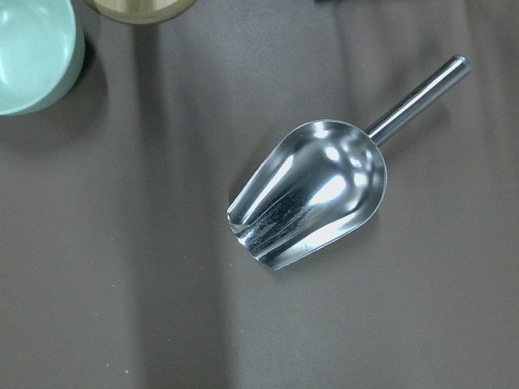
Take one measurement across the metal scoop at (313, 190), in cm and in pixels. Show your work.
Physical span ≈ 20.3 cm
Endpoints: (251, 253), (421, 83)
Span in pixels = sqrt((421 - 251)^2 + (253 - 83)^2) = 240 px
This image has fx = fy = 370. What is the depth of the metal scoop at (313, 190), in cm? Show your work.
Distance = focal length * physical span / span in pixels = 370 * 20.3 / 240 = 31.3 cm
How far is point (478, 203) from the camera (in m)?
0.342
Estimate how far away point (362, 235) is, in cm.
34.7
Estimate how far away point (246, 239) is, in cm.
34.3
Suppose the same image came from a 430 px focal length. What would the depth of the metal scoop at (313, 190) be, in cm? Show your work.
Distance = focal length * physical span / span in pixels = 430 * 20.3 / 240 = 36.4 cm
